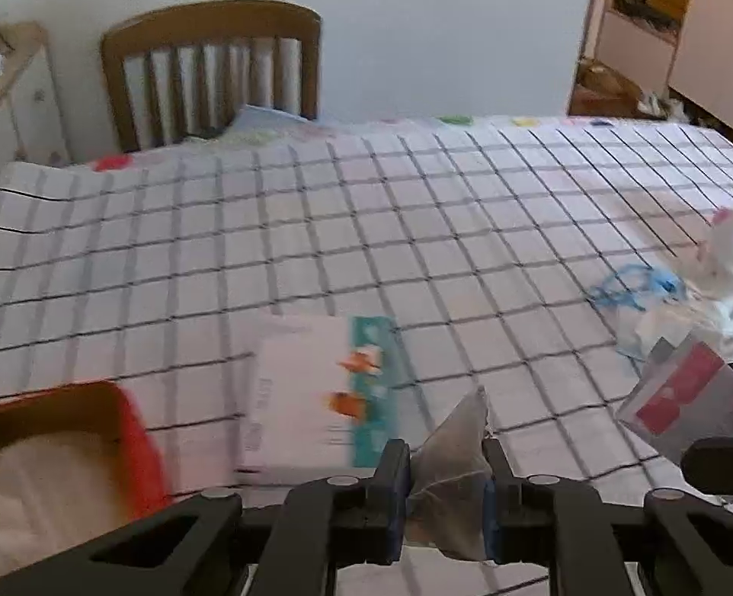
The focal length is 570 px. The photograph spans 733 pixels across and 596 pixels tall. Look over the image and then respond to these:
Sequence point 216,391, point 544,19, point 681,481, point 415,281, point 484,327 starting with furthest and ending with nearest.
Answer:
1. point 544,19
2. point 415,281
3. point 484,327
4. point 216,391
5. point 681,481

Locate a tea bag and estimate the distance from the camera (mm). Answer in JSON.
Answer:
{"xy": [458, 466], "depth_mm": 121}

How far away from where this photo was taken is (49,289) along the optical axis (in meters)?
0.414

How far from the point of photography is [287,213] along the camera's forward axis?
1.595ft

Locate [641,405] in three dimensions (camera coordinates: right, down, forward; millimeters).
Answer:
(84, 33, 159)

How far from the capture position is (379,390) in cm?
31.9

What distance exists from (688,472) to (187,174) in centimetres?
50.5

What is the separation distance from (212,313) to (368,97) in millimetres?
1014

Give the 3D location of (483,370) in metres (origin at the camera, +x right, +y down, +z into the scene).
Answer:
(0.074, 0.046, 0.358)

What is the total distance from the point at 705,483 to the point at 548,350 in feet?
0.778

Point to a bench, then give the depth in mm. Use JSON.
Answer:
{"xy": [372, 205], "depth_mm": 495}

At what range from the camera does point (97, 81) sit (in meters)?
1.062

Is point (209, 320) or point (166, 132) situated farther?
point (166, 132)

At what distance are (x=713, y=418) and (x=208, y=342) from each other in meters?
0.310

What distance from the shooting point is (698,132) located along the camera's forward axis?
0.658 metres

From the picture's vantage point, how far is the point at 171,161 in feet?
1.821

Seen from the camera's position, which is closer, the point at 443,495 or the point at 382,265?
the point at 443,495

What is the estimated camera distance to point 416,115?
134.8 cm

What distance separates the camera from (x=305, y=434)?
0.297 meters

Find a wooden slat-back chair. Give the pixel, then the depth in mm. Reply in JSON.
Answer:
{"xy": [211, 69], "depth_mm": 1094}
